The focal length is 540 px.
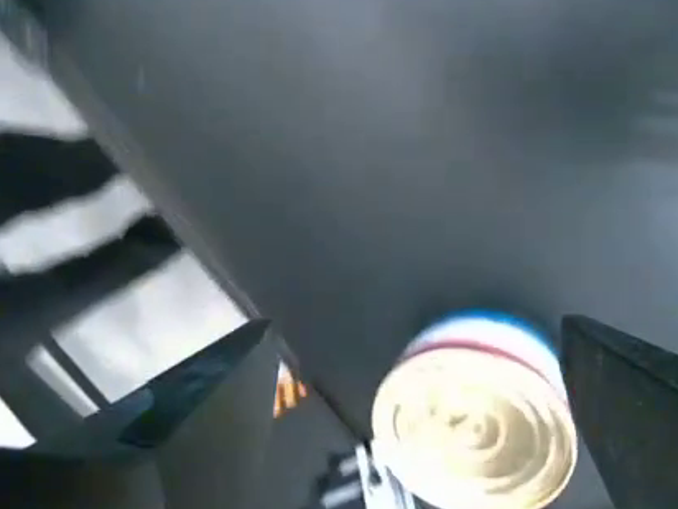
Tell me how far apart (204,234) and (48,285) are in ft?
2.623

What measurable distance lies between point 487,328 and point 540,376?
0.030m

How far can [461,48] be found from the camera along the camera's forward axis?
0.693 feet

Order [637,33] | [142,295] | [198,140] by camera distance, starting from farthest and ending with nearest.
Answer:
1. [142,295]
2. [198,140]
3. [637,33]

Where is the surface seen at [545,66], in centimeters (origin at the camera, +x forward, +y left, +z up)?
(20.2, -8.1, 7.3)

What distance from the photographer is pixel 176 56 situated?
26.0 cm

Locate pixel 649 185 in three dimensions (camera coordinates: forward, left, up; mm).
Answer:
(205, -124, 28)

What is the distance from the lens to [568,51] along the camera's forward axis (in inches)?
7.77

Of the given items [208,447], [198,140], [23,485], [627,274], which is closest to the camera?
[23,485]

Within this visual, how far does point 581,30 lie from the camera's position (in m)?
0.193

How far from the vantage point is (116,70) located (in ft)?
0.902

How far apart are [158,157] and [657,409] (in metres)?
0.266

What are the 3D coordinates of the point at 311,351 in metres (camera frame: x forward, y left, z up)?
(0.302, 0.015, -0.054)

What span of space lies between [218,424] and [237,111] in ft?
0.681

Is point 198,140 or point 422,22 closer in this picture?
point 422,22

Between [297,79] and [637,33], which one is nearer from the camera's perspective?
[637,33]

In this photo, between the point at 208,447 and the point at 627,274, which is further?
the point at 627,274

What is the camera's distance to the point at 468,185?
232mm

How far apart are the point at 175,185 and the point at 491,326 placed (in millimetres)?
179

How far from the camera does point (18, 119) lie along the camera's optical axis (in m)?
1.376

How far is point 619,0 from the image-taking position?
185 mm

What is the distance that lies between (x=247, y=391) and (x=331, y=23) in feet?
0.604

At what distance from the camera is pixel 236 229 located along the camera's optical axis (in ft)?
0.944
